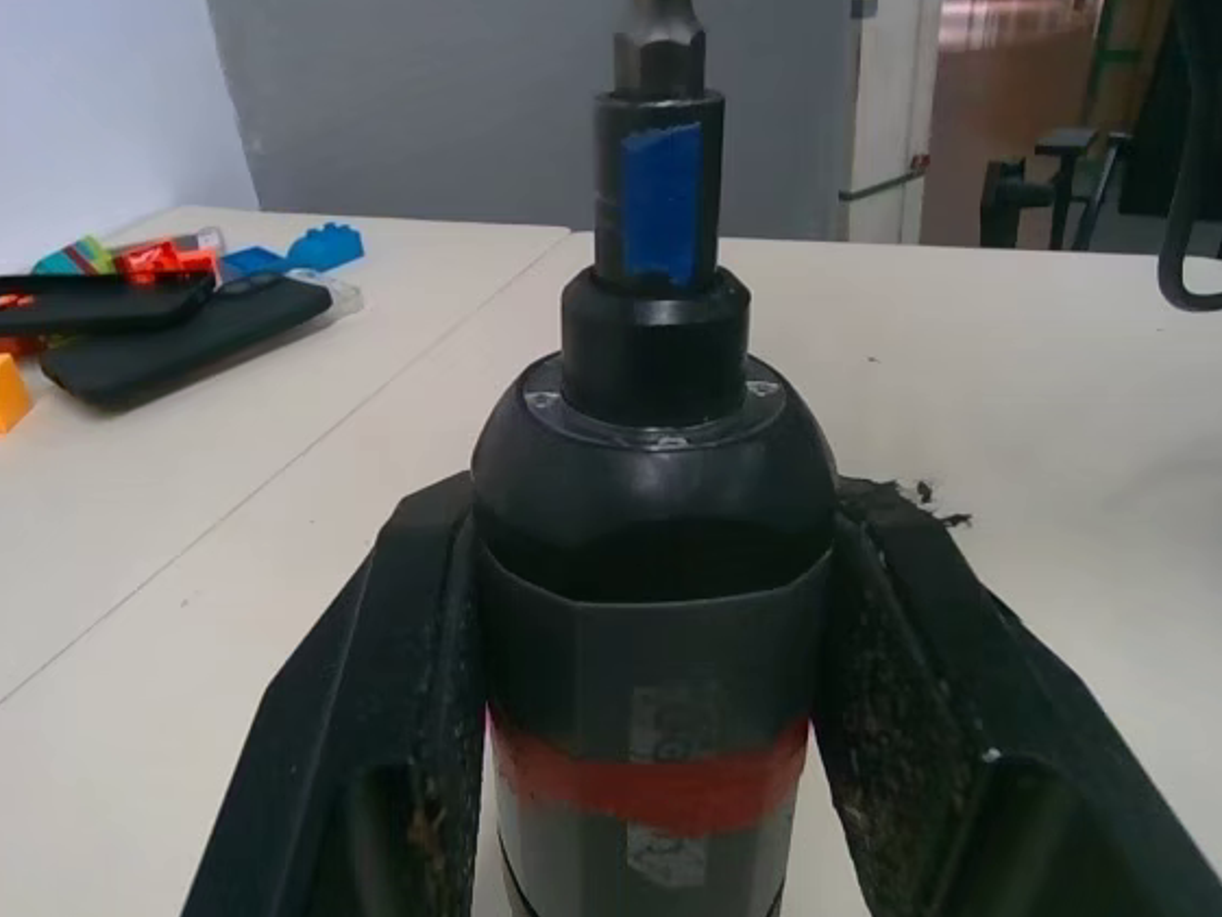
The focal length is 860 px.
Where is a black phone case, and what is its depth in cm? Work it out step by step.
Position in the image: (107, 371)
Opposite edges: (63, 388), (326, 288)
Size in pixels = √((326 − 63)² + (388 − 288)²) = 281 px
True size ≈ 15.2 cm
Depth = focal length × true size / size in pixels = 860 × 15.2 / 281 = 46.5 cm
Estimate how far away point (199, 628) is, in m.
0.295
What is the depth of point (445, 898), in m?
0.063
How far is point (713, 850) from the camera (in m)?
0.081
